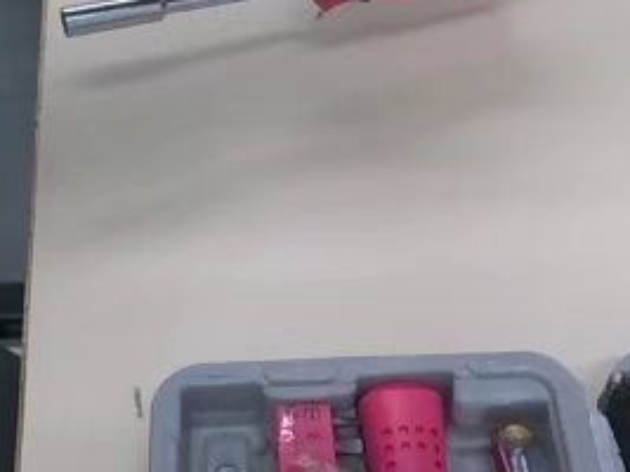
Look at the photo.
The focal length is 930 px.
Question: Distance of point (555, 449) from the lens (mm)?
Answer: roughly 246 mm

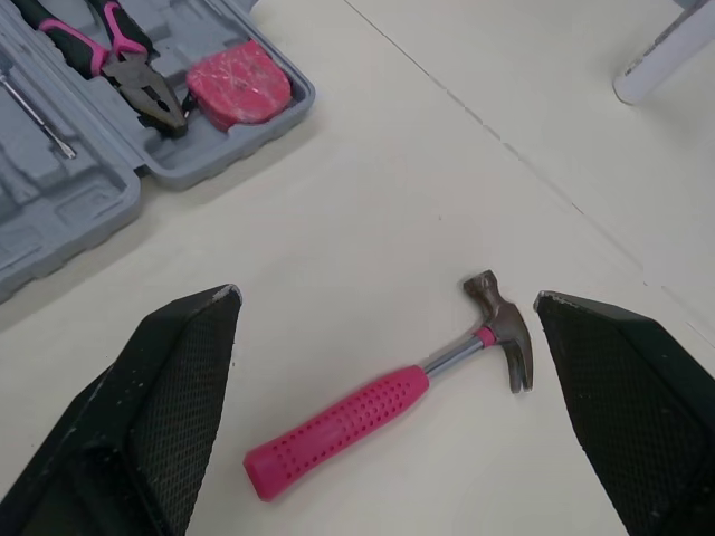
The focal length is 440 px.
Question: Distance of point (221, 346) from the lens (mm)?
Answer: roughly 90 mm

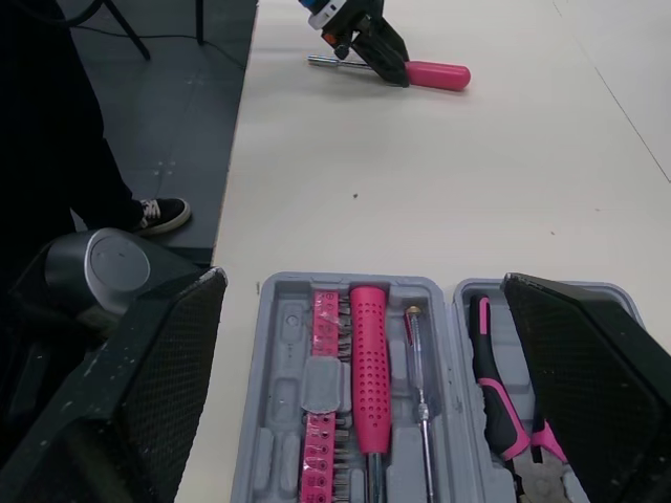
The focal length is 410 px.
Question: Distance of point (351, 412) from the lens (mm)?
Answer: roughly 237 mm

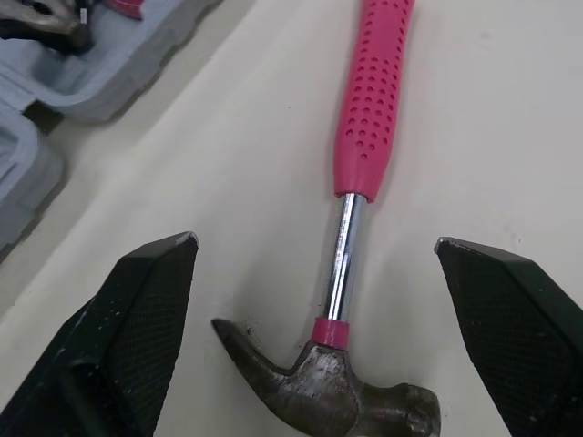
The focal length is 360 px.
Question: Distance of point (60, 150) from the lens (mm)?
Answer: roughly 142 mm

